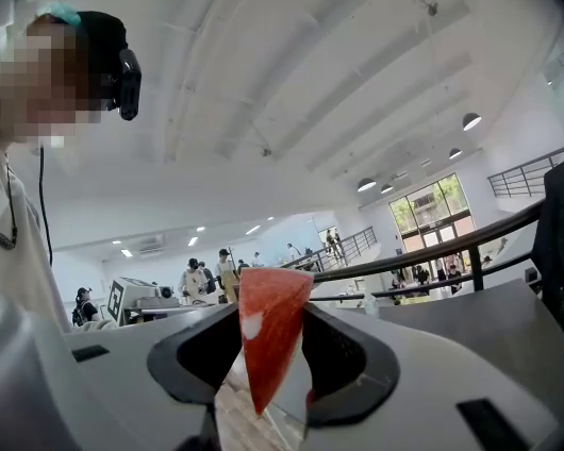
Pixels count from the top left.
Could you estimate how far the wedge at (x=267, y=328) is from the camera? In centimetres, please. Round it. Just the number. -> 7
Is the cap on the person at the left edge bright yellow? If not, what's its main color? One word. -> Black
need distance the wedge at (x=267, y=328) to point (x=291, y=153)
In centimetres, please. Round it. Just the number. -> 452
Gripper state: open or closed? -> It's closed on a reddish wedge-shaped item.
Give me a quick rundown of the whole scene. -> A wide-angle wrist or gripper view looks up into a bright white hall with a high ceiling, hanging lamps and tall windows. Two dark gripper fingers are at the bottom with a reddish wedge-shaped item between them, and a person in a cap with a head-mounted device stands at the left. More people are in the background, and a dark curved railing runs along the right.
